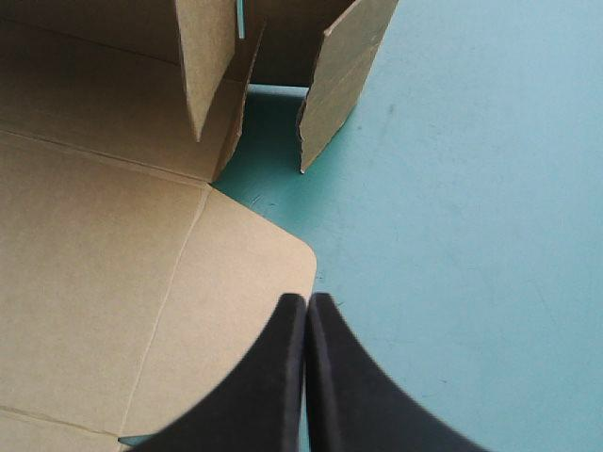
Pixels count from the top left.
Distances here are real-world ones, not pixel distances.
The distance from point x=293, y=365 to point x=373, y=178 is 31.1 cm.
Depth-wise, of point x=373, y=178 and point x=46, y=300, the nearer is point x=46, y=300.
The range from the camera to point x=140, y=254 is 33.4 cm.
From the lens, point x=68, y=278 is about 32.1 cm away.
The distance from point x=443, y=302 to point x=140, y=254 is 22.4 cm.
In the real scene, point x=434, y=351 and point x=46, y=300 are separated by 26.8 cm, point to point.
